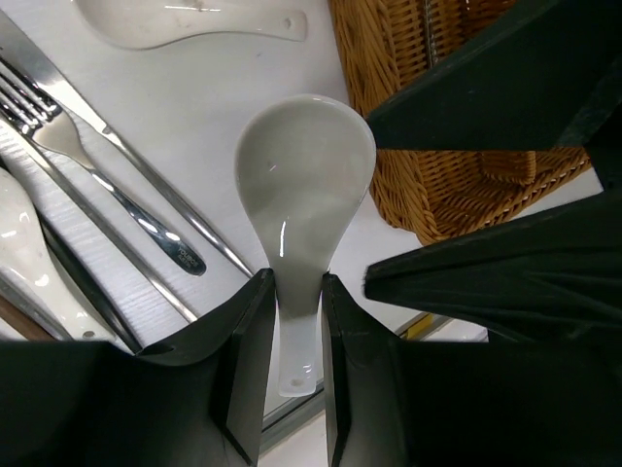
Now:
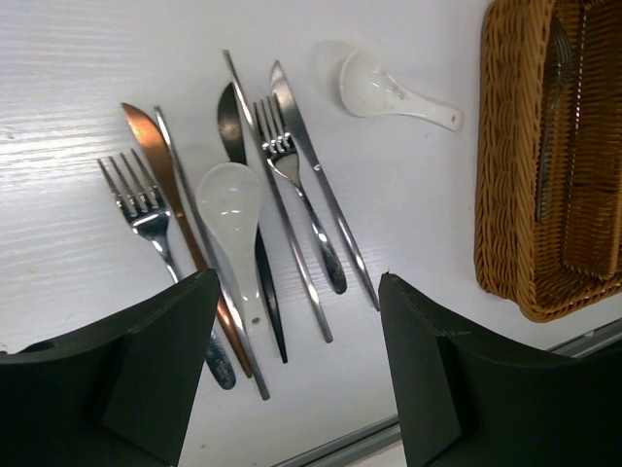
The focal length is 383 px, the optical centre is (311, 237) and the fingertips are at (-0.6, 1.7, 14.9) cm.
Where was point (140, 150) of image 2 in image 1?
out of view
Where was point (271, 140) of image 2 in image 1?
[15, 104]
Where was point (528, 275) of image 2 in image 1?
[419, 206]
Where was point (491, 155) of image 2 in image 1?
[352, 62]
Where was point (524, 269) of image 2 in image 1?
[413, 201]
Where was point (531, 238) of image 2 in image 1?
[415, 165]
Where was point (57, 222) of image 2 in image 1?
out of view
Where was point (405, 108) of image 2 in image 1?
[211, 23]
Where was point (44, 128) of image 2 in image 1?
out of view
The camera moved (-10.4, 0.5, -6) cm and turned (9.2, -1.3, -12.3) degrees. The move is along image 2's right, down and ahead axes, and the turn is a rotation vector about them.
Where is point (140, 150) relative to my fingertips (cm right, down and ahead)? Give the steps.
Same point in image 1: out of view, so can't triangulate
Depth ≈ 23.7 cm
Right of the camera = (x - centre x) * depth / focal length = (140 - 311) * 23.7 / 383 = -10.6 cm
Down from the camera = (y - centre y) * depth / focal length = (150 - 237) * 23.7 / 383 = -5.4 cm
From the fingertips = (right, down, depth) - fingertips = (-10.6, -5.4, 23.7) - (-0.6, 1.7, 14.9) = (-10.0, -7.1, 8.8) cm
Between the fingers? no
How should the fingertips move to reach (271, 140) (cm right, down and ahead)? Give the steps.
Same point in image 1: (15, 104)
Lens distortion: small
Corrected for the turn = (15, 104) rotated by (-9.2, 1.3, 12.3) degrees = (70, 117)
Shift in x = 70 - 271 = -201 px
Pixels from centre = 70 - 311 = -241 px
Depth = (focal length * move right - pixels from centre * move ahead) / shift = (383 * (-10.4) - (-241) * (-6)) / (-201) = (-3983.2 - 1446) / (-201) = -5429.2 / (-201) = 27.0 cm
Right of the camera = (x - centre x) * depth / focal length = (271 - 311) * 27.0 / 383 = -2.8 cm
Down from the camera = (y - centre y) * depth / focal length = (140 - 237) * 27.0 / 383 = -6.8 cm
From the fingertips = (right, down, depth) - fingertips = (-2.8, -6.8, 27.0) - (-0.6, 1.7, 14.9) = (-2.2, -8.5, 12.1) cm
Between the fingers? no
